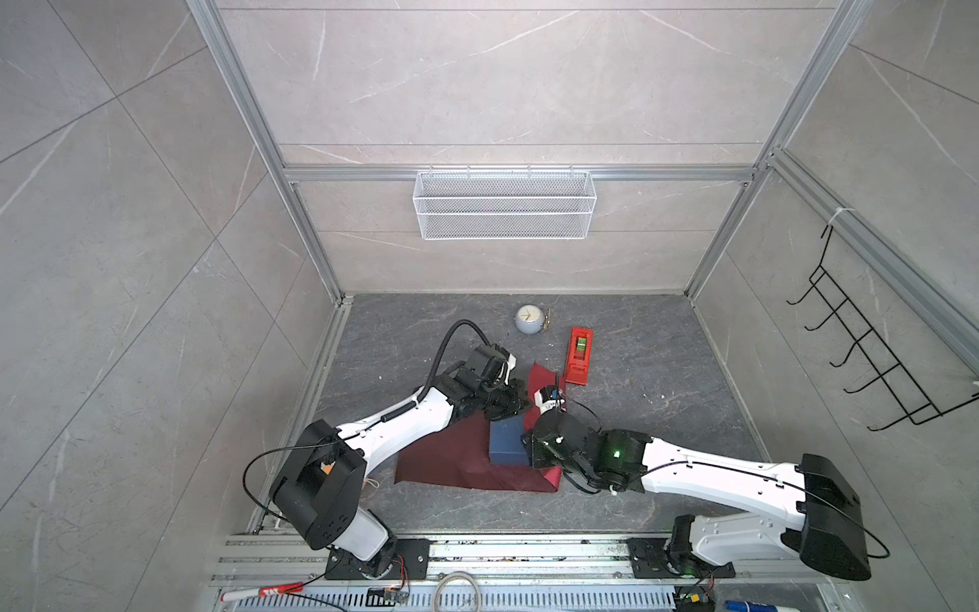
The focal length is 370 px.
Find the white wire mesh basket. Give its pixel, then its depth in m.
(442, 211), 0.952 m
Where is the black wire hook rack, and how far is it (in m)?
(916, 408), 0.598 m
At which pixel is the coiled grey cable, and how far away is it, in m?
(436, 601), 0.708 m
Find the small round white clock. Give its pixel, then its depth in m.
(527, 320), 1.110 m
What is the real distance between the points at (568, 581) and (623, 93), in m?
1.020
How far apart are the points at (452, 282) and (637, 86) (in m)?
0.737
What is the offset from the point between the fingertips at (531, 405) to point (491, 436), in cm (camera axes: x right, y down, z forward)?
-8.8, 7.4, 1.2
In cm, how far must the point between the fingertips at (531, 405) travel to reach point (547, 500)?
21.2
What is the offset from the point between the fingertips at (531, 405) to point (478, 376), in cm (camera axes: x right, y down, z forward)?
-11.0, -8.8, -17.0
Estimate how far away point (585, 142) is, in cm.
88.7
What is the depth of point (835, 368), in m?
0.728
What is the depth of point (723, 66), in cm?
77.3
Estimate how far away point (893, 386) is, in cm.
63.9
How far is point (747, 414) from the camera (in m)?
1.011
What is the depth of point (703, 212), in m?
1.039
